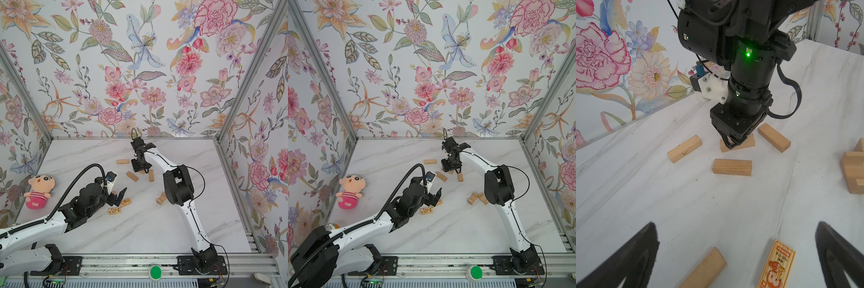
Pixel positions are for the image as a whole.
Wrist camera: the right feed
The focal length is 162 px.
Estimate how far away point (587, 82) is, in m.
0.412
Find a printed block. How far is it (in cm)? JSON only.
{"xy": [776, 264], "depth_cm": 20.8}
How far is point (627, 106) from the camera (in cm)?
48.8
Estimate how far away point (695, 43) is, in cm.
20.2
